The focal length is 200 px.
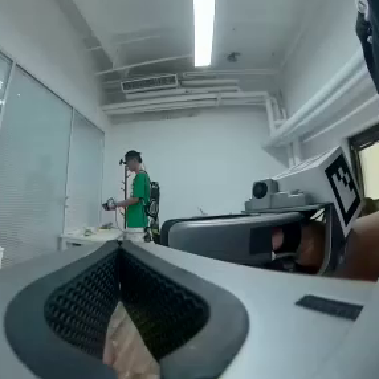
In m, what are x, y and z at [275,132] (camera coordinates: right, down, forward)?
(1.290, -0.777, 2.917)

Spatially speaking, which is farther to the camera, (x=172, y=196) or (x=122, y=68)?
(x=172, y=196)

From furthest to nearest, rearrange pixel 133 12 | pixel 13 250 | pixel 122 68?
pixel 122 68, pixel 133 12, pixel 13 250

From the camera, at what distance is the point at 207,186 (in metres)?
3.39

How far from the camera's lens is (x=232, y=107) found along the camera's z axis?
11.492ft

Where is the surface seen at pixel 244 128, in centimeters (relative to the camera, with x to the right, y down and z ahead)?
(98.6, -102.3, 348.9)

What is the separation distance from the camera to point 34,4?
1.03 m

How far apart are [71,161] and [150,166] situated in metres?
1.44

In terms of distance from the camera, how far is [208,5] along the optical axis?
52.10 inches

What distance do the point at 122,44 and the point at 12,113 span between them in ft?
6.37

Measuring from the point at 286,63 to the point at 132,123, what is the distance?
111.13 inches

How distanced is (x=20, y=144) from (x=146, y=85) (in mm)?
2014

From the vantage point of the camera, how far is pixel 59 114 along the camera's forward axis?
1764 mm

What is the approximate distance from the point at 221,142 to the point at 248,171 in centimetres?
64.6

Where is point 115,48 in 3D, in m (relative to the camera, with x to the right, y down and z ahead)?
(-0.939, -2.016, 2.260)

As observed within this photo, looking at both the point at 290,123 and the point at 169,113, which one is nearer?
the point at 290,123

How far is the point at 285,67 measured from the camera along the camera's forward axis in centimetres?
291.7

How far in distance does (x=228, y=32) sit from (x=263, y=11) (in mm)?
528

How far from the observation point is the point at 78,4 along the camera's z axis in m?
1.34

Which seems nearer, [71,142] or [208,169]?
[71,142]

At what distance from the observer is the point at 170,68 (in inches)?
116.20

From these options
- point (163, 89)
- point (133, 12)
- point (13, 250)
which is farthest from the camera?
point (163, 89)

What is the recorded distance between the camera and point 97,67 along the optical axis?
103.35 inches
